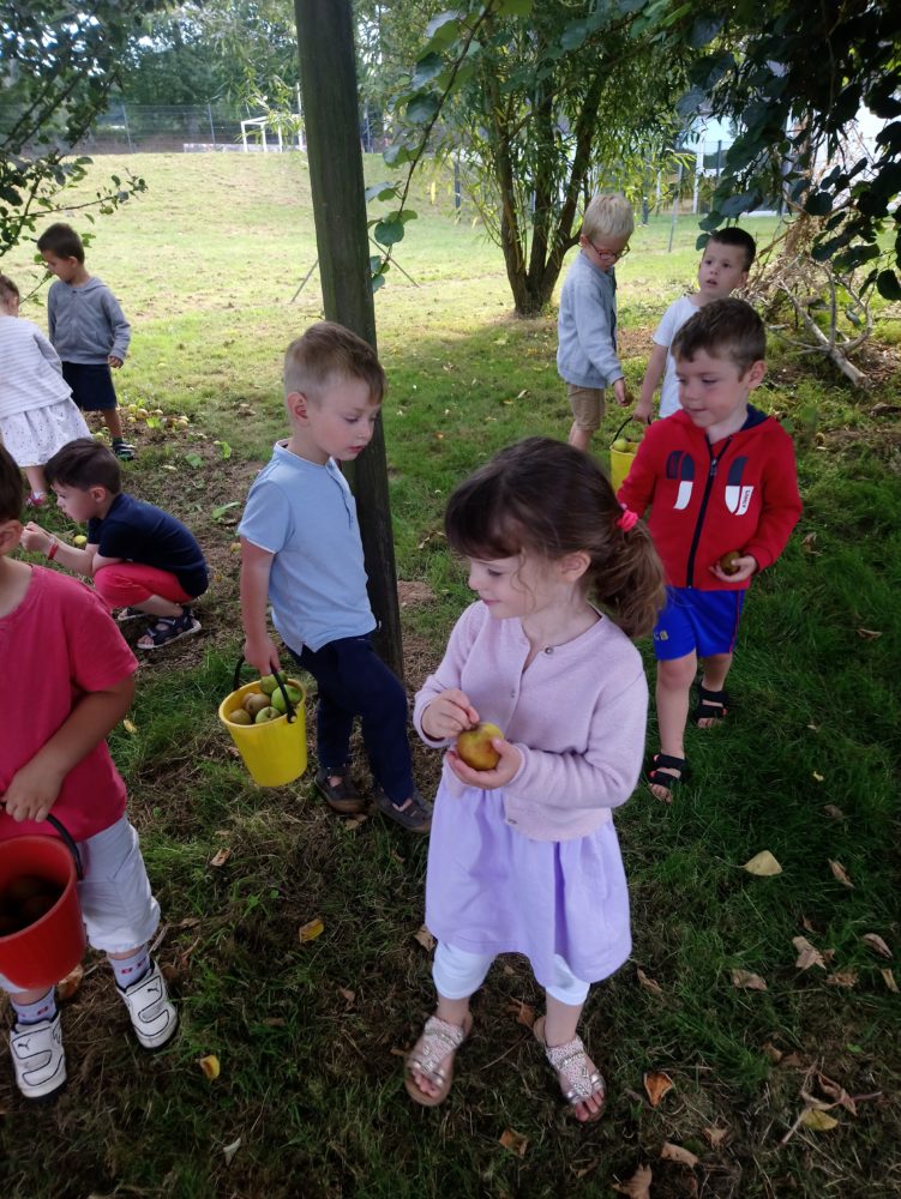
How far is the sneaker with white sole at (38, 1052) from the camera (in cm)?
185.8
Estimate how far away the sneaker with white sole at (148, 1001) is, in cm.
196.2
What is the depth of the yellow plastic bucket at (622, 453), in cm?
371.9
